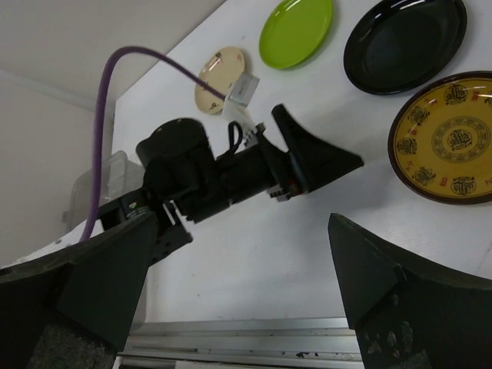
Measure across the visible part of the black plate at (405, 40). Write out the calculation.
Actual size ~ 14.4 cm
Edge pixels: (346, 47), (458, 47)
Size in pixels = 458 - 346 = 112 px
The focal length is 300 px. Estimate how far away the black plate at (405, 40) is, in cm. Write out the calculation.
Depth = focal length * actual size / size in pixels = 300 * 14.4 / 112 = 38.6 cm
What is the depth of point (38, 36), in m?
0.758
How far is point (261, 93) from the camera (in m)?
0.565
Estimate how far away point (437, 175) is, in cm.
34.3
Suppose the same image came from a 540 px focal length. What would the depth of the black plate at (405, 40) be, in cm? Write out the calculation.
Depth = focal length * actual size / size in pixels = 540 * 14.4 / 112 = 69.4 cm
